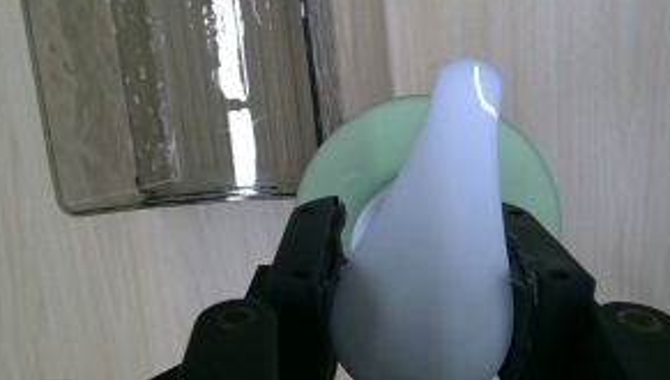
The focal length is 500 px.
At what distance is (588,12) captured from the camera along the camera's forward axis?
0.961 feet

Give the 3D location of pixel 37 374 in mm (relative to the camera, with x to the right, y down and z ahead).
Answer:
(-235, 147, 402)

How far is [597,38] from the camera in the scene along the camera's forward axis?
0.963ft

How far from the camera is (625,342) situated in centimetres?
6.3

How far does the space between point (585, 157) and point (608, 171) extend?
17 mm

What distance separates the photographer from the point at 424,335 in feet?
0.272

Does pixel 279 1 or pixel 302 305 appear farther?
pixel 279 1

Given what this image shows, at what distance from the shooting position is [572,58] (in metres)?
0.298

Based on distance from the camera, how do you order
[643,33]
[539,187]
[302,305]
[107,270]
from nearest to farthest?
[302,305], [539,187], [643,33], [107,270]

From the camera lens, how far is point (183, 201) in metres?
0.281

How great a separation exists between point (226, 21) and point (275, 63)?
0.041 metres

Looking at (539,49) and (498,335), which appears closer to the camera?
(498,335)

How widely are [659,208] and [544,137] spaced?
8.4cm

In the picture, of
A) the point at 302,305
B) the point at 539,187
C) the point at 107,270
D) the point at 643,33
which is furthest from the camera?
the point at 107,270

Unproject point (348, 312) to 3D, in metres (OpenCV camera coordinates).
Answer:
(0.003, 0.022, 0.088)

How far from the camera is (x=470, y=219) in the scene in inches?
3.56

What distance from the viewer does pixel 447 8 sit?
0.308 meters

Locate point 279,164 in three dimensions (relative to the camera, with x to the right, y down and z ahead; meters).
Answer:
(-0.037, -0.017, 0.343)

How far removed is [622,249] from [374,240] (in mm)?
276

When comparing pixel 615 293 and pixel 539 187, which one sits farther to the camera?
pixel 615 293

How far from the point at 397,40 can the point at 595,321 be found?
0.272m

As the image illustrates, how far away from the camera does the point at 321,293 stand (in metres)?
0.080

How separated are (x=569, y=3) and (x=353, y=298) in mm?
280
